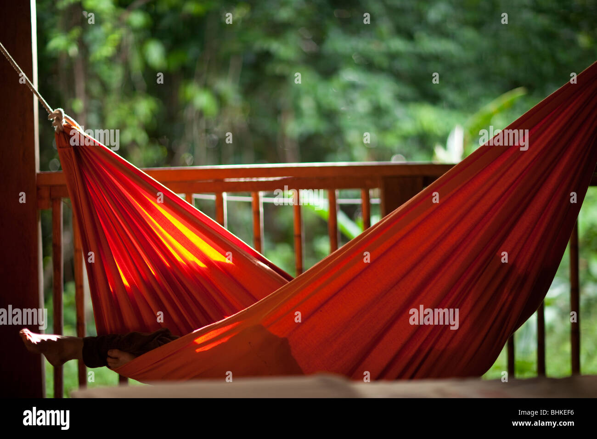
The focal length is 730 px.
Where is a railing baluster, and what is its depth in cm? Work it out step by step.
Position in the image: (57, 286)
Opposite edges: (55, 198), (59, 397)
Span in the image = √((59 − 55)² + (397 − 198)²) = 199 px
True span ≈ 72.0 cm
Distance from the camera = focal length × true span / span in the image = 730 × 72.0 / 199 = 264.1 cm
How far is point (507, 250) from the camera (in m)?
2.219
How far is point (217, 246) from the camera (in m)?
2.391
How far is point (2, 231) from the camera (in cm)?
261.1
